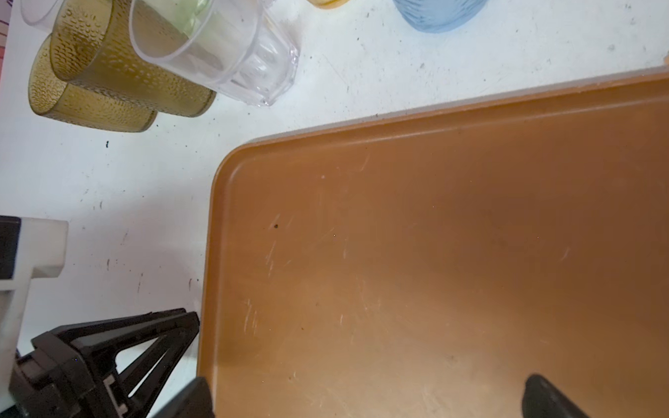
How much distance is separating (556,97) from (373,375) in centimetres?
18.6

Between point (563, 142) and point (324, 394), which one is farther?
point (324, 394)

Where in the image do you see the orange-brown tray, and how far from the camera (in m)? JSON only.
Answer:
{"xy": [523, 243], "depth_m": 0.175}

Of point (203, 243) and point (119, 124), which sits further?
point (119, 124)

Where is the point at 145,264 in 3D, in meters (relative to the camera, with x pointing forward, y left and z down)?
(0.332, 0.176, 0.049)

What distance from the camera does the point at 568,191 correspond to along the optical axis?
16.8 centimetres

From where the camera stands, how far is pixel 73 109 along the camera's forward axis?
0.977 feet

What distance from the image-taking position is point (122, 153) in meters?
0.376

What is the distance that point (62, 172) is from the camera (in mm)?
433

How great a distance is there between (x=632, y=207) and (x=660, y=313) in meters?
0.048

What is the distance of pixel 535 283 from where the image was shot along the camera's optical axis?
0.560ft

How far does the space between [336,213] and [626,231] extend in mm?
165

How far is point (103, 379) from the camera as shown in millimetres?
208

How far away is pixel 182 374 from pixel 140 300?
8.2cm

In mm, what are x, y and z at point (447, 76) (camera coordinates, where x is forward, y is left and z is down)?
(212, -75, -81)

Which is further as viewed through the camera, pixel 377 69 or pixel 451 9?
pixel 377 69

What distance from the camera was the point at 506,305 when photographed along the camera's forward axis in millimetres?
176

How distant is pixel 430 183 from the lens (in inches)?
8.07
